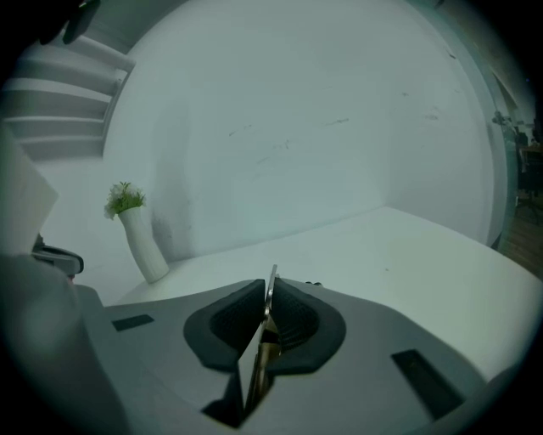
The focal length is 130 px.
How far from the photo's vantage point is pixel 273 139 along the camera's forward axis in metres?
0.300

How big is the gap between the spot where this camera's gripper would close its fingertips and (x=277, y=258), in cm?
15.2

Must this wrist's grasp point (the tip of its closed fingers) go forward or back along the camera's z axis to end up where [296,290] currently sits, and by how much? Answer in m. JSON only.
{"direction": "back", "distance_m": 0.020}

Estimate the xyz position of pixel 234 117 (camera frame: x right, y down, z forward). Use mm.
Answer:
(-102, -271, 299)

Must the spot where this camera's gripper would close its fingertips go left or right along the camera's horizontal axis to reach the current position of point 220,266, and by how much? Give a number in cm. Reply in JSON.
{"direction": "left", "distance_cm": 12.3}

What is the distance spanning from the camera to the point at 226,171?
0.338 m

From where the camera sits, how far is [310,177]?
307 millimetres

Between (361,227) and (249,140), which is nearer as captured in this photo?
(361,227)

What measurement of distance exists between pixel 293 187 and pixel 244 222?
0.551 ft

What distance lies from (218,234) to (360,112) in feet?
1.777

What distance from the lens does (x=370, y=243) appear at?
0.603 ft

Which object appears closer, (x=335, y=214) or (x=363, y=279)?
(x=363, y=279)

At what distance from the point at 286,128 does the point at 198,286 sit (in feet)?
1.395

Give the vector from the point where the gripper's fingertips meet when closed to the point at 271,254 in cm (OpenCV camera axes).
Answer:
(0.6, 3.5, 17.4)

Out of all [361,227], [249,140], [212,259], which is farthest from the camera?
[212,259]

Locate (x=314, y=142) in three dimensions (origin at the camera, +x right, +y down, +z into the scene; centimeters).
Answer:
(10.7, -18.1, 28.5)

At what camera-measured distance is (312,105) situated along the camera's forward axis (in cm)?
26.1

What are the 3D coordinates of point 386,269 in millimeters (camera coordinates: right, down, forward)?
(149, 71, 126)

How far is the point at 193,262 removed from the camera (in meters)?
0.387

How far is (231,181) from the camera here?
1.126ft

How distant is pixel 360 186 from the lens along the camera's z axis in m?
0.289

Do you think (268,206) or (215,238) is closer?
(268,206)

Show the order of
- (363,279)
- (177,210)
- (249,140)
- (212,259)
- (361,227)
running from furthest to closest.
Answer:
(177,210), (212,259), (249,140), (361,227), (363,279)

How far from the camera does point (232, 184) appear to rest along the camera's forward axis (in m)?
0.345

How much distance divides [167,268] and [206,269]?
188mm

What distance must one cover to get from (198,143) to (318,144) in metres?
0.345

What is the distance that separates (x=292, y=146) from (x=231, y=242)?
32.5 centimetres
